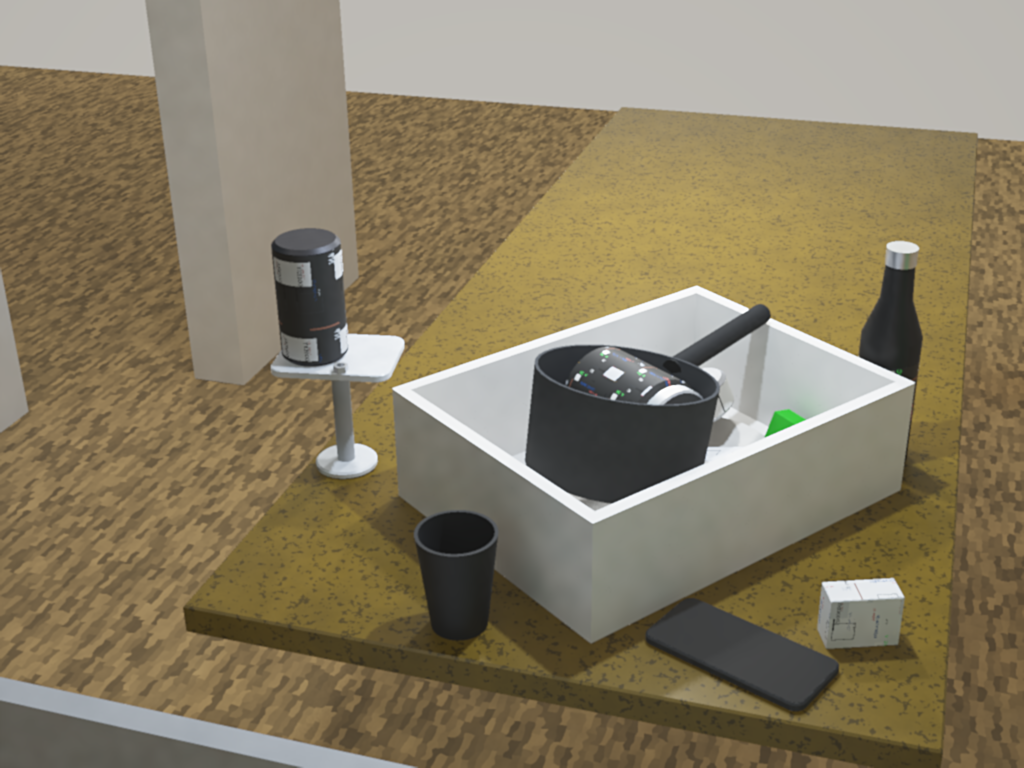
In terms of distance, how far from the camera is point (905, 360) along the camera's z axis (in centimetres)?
135.4

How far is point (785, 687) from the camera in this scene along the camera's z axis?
3.595 ft

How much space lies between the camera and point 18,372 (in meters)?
3.438

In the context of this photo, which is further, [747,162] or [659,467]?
[747,162]

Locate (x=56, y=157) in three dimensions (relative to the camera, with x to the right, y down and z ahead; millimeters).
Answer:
(-1777, -884, 5383)

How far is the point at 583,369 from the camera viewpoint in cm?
127.7

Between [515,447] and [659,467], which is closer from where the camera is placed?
[659,467]

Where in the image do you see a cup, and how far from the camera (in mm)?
(457, 574), 1127 mm

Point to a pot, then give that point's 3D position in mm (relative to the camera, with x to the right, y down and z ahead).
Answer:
[624, 432], at (96, 42, 1183)

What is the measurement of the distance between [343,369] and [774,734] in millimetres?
530

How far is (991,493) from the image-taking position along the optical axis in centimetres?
309.6

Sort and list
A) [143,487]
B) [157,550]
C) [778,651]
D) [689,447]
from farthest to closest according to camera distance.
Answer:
1. [143,487]
2. [157,550]
3. [689,447]
4. [778,651]

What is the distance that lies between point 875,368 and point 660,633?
1.221ft

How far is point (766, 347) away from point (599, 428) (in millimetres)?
338

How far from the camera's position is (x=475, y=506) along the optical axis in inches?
49.45

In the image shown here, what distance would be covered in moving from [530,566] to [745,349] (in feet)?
1.347

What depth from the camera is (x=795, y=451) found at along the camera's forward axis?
124.1 centimetres

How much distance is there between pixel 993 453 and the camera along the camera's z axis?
128.12 inches

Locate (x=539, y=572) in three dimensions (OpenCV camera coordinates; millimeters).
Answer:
(24, 164, 1197)
